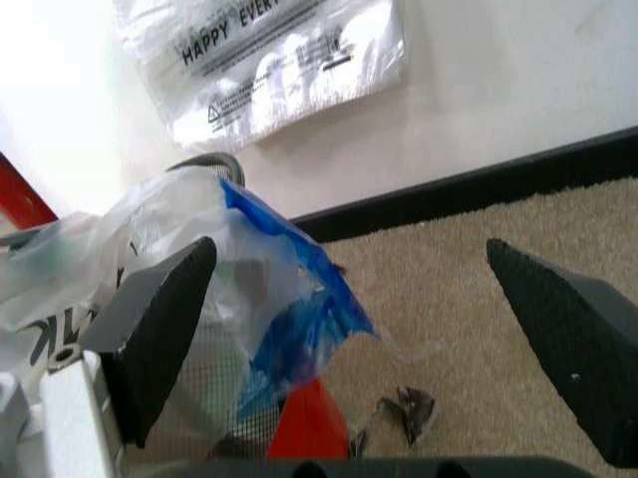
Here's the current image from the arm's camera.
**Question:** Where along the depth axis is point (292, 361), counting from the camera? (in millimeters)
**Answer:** 210 mm

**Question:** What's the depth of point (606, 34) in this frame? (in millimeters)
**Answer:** 329 mm

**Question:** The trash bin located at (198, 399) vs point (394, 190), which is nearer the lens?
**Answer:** the trash bin located at (198, 399)

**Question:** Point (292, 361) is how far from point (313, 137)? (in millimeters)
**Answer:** 332 mm

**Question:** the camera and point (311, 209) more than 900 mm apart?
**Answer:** no

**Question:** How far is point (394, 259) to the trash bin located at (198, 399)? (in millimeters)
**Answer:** 376 mm

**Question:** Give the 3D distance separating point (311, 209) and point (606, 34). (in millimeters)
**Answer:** 403 mm

